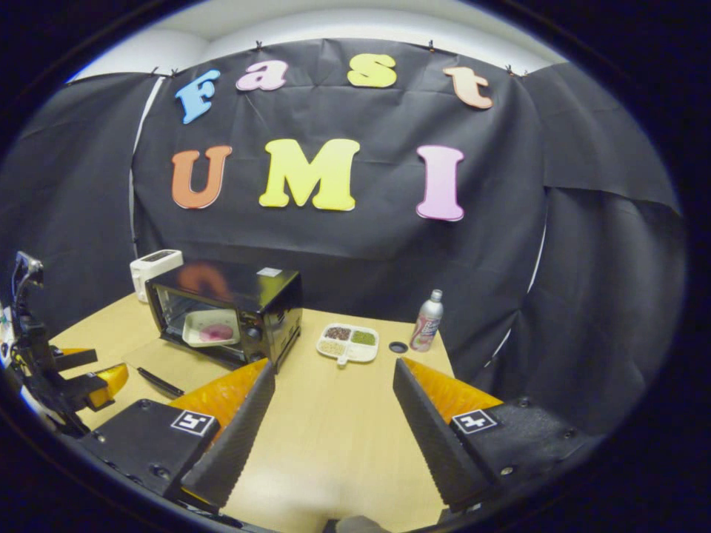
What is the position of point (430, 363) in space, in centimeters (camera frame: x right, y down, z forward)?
(19.3, 27.1, 51.8)

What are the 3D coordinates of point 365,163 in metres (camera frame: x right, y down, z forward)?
(0.039, -0.365, 0.669)

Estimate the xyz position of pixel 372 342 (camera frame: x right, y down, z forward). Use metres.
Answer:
(0.047, 0.223, 0.583)

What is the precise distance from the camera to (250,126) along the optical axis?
2.112ft

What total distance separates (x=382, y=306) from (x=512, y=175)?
0.699m

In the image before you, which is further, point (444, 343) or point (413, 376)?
point (444, 343)

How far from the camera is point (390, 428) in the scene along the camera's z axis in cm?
32.3

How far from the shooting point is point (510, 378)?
24.52 inches

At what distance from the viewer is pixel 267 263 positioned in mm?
768

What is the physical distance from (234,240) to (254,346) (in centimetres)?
52.1

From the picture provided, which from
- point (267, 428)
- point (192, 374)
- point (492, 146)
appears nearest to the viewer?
point (267, 428)

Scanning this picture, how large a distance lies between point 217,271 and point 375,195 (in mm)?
519

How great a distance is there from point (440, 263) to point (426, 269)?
0.050 meters

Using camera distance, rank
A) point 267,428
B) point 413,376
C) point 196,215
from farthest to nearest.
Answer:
1. point 196,215
2. point 267,428
3. point 413,376

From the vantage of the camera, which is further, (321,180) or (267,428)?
(321,180)

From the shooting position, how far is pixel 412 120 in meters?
0.617

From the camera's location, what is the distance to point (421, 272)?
73.3 cm

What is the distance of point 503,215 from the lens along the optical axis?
0.655m

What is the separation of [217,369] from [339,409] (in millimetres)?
295

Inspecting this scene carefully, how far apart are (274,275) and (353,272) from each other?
28.8 cm

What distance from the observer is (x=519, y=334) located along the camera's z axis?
67.2 cm

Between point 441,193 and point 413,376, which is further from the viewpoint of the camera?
point 441,193

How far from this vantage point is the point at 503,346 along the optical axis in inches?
29.52
